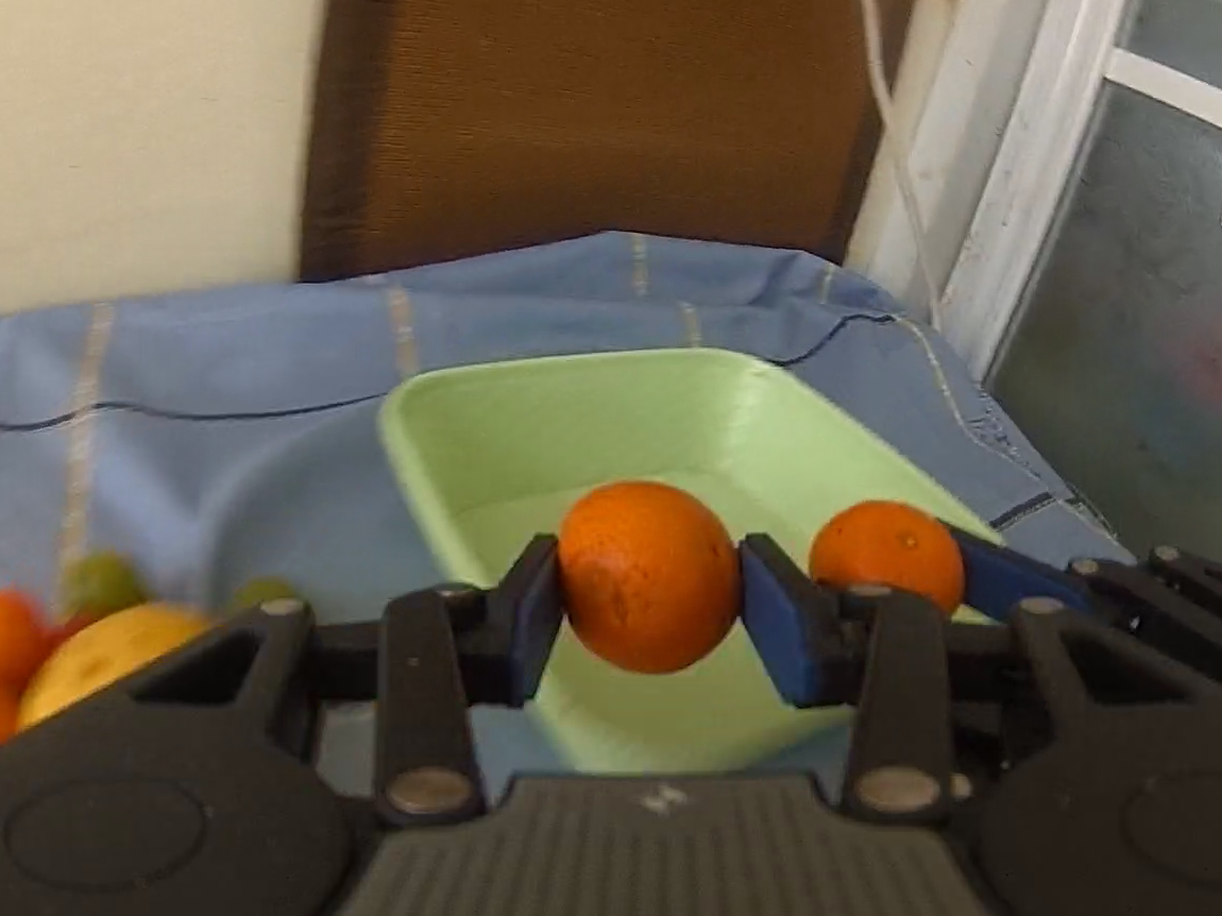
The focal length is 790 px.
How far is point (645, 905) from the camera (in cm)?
4.7
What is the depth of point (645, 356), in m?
0.320
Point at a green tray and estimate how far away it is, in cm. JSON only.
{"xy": [492, 446], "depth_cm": 28.5}
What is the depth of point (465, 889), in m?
0.047
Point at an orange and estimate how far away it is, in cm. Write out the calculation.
Pixel: (645, 557)
Opposite edges: (641, 481), (657, 673)
Apparent size = √((657 - 641)² + (673 - 481)²) = 193 px
Real size ≈ 3.6 cm
Depth = focal length · real size / apparent size = 790 · 3.6 / 193 = 14.7 cm
